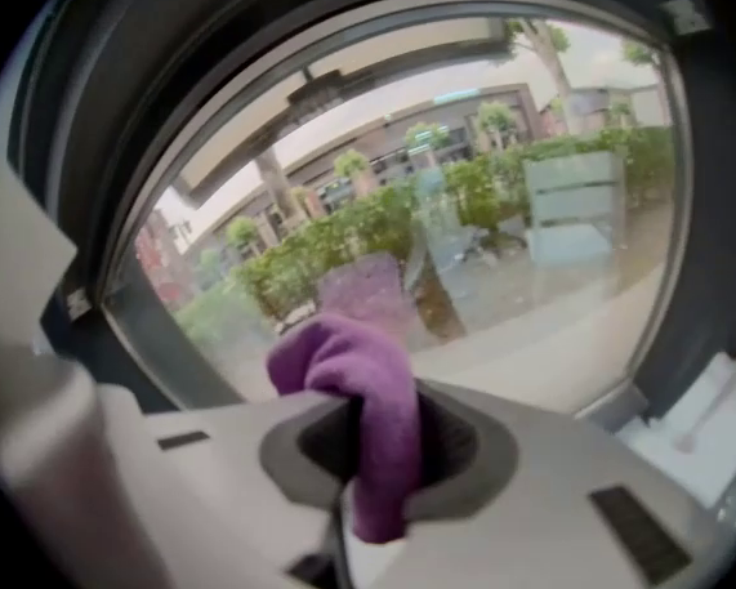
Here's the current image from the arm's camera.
Input: Checking: how far is the purple cloth at x=361, y=380 from the spot at x=344, y=339 in cm? Tell me briefly.
Output: roughly 2.4 cm
Input: So which is further, the spot at x=404, y=389 or the spot at x=463, y=422? Tell me briefly.
Output: That's the spot at x=404, y=389.
Input: Tell me the distance from the viewpoint to the purple cloth at x=361, y=380. Measure in cm. Tell me briefly.
Output: I'd say 8.7 cm.
Input: The spot at x=446, y=442 closer than the spot at x=344, y=339?
Output: Yes
Input: Estimate the distance that separates the spot at x=463, y=422 and the spot at x=404, y=389. Measure in cm. Tell me briefly.
Output: approx 3.5 cm
